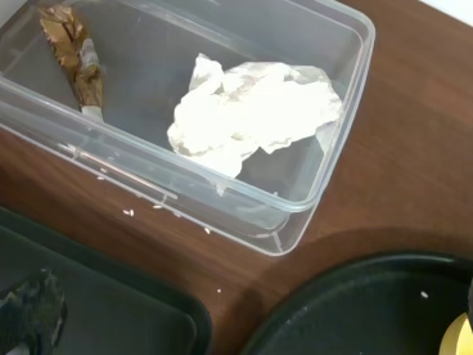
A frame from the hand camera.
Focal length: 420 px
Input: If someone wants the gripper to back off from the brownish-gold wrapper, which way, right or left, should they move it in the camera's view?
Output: right
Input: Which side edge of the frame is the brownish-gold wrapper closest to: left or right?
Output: left
